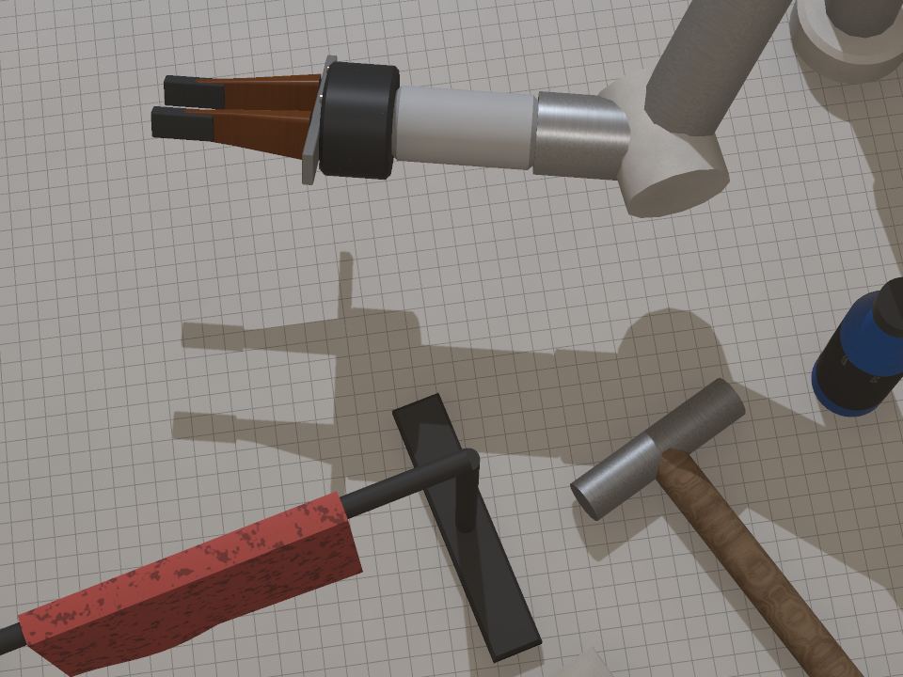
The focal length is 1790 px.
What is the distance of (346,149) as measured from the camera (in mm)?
975

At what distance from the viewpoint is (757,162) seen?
3.703 ft

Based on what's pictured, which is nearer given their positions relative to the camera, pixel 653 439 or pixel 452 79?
pixel 653 439

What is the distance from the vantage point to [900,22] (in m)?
1.120

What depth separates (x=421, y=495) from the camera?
1062mm

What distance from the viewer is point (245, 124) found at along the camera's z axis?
0.983 m

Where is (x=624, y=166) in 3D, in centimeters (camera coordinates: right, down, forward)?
(9.4, -9.4, 98.2)

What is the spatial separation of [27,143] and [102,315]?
0.127 meters

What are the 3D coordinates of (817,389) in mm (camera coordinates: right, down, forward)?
(219, 31, 1073)

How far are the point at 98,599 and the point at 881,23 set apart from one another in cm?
58.8

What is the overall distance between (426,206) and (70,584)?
1.033 feet

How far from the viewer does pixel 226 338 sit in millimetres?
1093

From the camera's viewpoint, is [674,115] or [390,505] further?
[390,505]

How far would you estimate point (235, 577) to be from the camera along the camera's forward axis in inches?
35.34

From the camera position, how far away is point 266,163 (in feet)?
3.702

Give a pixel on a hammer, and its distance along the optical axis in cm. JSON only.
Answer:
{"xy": [713, 518], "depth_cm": 103.2}

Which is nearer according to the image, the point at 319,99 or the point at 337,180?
the point at 319,99

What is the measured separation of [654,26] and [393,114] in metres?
0.249
